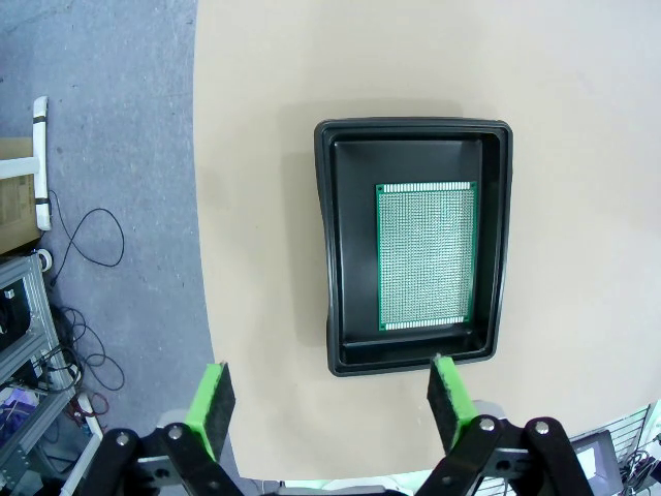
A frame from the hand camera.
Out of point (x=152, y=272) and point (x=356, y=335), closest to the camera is point (x=356, y=335).
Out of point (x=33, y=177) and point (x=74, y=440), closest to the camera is point (x=33, y=177).
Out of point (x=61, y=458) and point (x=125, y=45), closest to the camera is point (x=125, y=45).
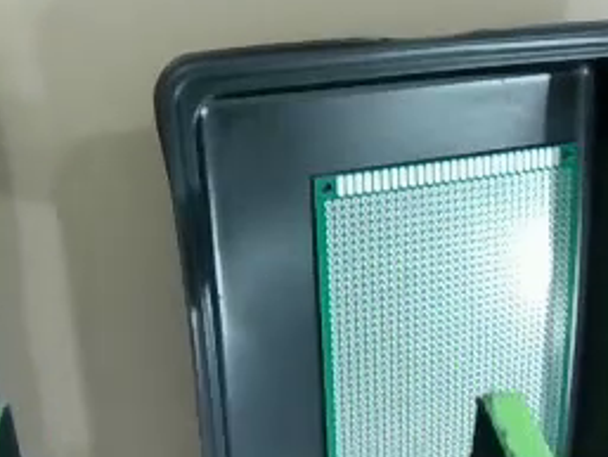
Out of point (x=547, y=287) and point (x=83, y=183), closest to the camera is point (x=83, y=183).
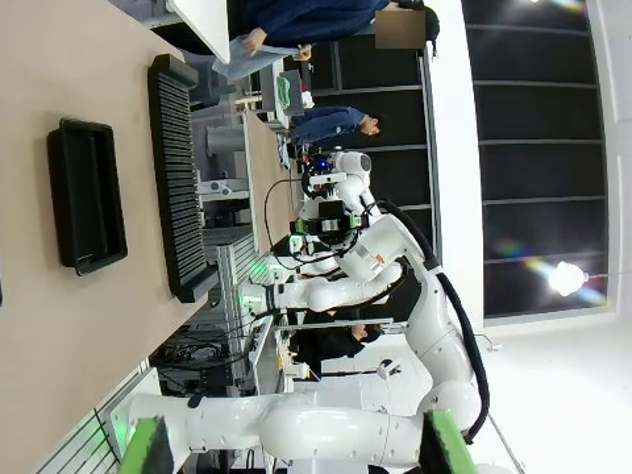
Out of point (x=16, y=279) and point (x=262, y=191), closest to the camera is point (x=16, y=279).
